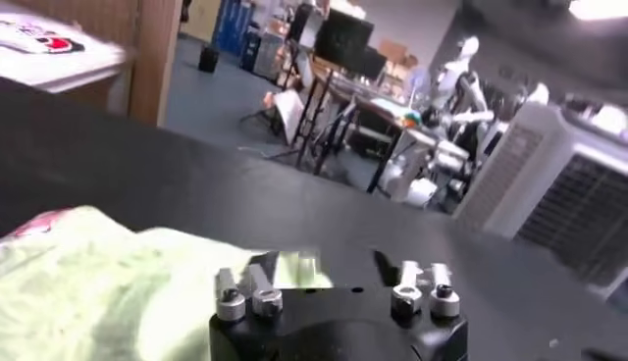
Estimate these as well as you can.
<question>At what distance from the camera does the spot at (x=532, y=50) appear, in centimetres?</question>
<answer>656.6</answer>
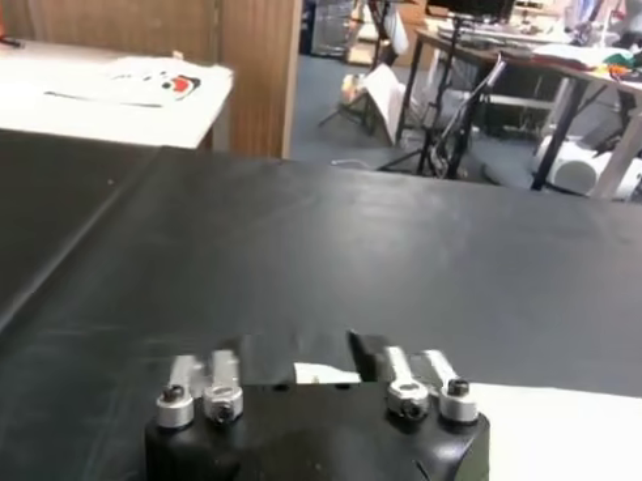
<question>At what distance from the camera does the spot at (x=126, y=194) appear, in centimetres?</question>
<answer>40.8</answer>
